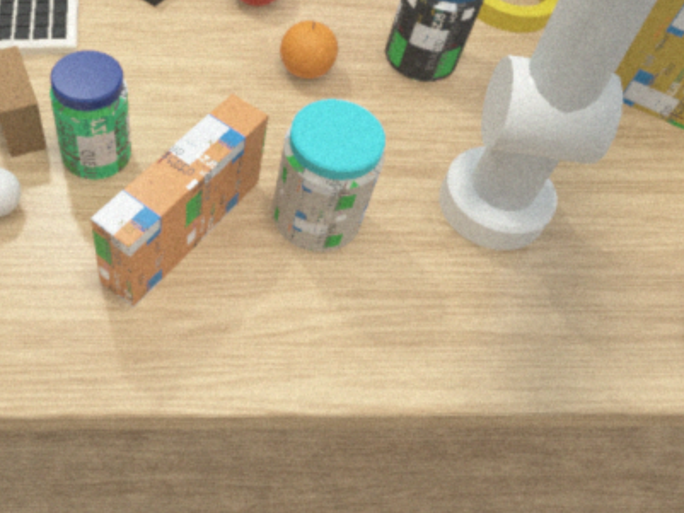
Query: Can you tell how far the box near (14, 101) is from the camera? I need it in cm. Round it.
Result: approx. 63 cm
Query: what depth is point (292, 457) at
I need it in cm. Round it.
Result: approx. 137 cm
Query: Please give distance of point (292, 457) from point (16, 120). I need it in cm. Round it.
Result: approx. 90 cm
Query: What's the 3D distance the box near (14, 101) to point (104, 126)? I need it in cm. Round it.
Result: approx. 9 cm
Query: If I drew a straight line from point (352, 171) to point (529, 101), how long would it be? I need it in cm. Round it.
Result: approx. 14 cm
